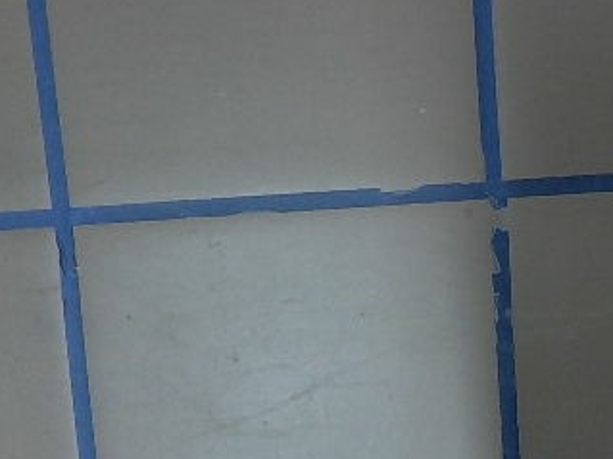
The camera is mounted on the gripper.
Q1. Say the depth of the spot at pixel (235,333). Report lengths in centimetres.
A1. 51.1 cm

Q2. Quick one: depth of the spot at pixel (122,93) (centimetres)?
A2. 50.7 cm

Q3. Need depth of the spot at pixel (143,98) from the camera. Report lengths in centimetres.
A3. 50.5 cm

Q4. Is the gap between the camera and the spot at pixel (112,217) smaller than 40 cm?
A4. no

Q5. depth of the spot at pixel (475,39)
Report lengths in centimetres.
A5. 47.6 cm

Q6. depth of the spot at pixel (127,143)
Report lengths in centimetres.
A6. 50.9 cm

